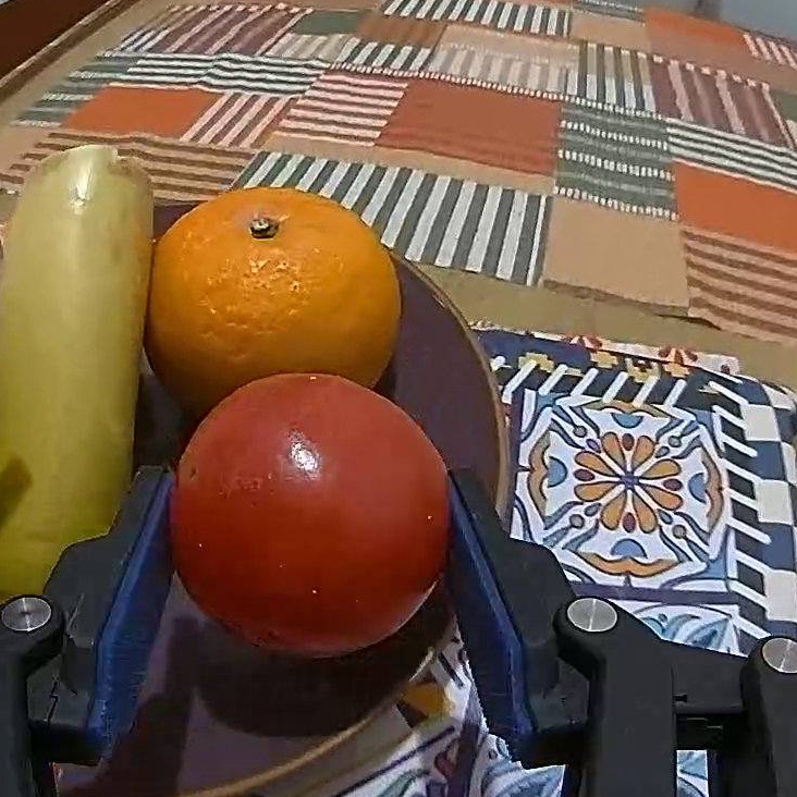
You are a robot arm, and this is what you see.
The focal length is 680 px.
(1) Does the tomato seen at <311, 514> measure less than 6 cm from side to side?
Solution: Yes.
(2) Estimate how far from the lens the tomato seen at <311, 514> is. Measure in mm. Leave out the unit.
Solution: 92
